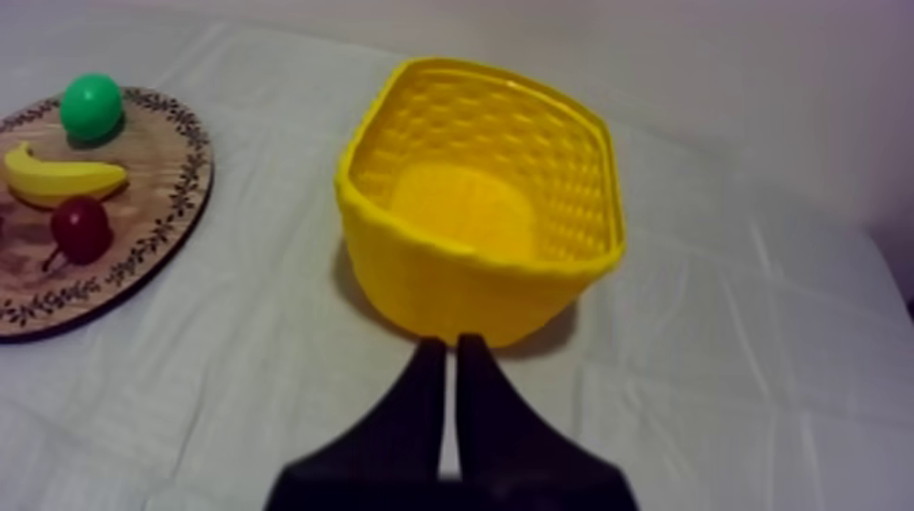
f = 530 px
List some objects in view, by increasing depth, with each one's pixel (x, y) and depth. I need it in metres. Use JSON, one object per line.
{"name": "red toy cherry", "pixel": [79, 226], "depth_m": 0.296}
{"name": "yellow toy banana", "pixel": [37, 182], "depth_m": 0.313}
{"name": "green ball", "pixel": [90, 108], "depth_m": 0.364}
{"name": "round wooden board", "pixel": [165, 151], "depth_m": 0.400}
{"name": "yellow plastic basket", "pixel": [472, 197], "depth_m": 0.460}

